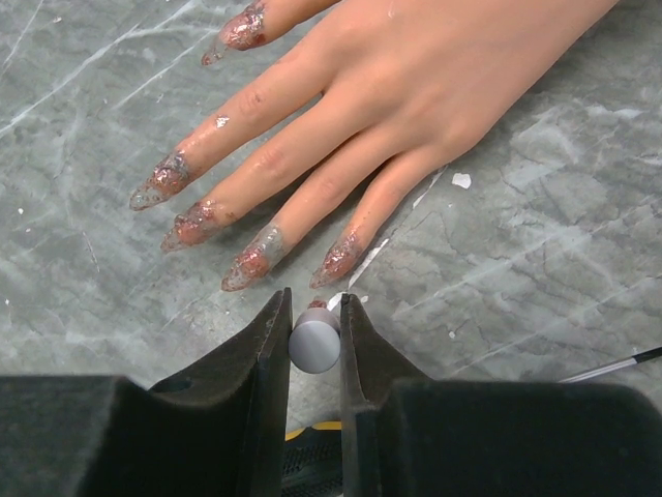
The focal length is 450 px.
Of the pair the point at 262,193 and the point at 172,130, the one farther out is the point at 172,130.
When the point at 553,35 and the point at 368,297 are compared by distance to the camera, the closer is the point at 553,35.
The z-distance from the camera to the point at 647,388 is 157 mm.
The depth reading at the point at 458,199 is 177 mm.
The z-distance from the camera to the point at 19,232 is 219 mm.
